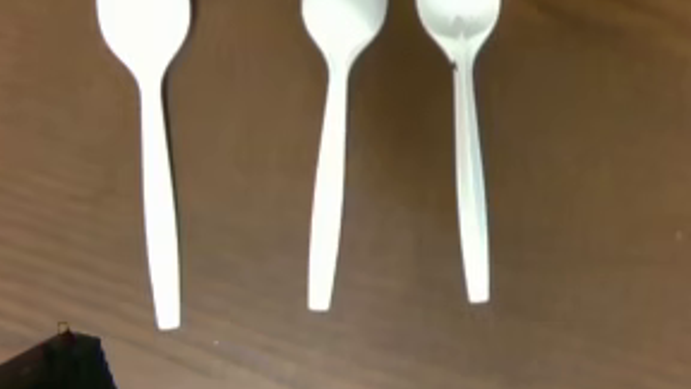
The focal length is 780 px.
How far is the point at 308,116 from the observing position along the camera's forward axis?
0.341m

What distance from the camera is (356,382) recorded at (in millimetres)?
329

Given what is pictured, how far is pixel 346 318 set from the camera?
0.332 meters

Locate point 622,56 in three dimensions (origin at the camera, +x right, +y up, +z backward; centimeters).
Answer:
(12.6, 6.2, -33.7)

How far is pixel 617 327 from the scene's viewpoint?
0.325 metres

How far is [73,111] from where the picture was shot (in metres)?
0.346

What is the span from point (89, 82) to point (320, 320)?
0.459 feet

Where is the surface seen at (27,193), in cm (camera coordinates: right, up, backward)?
(-12.8, 0.2, -34.3)

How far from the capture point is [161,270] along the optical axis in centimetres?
33.6

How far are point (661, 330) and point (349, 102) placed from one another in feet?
0.544

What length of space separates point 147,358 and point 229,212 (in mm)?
65

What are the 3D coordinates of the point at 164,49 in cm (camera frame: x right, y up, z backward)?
(-7.5, 6.2, -34.0)

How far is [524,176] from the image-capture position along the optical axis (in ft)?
1.095

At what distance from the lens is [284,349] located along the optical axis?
33.2 centimetres

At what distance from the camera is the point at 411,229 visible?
0.334 m

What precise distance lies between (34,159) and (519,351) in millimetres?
216

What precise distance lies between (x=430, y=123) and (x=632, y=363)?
0.133 meters

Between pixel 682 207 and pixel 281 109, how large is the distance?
0.181 meters
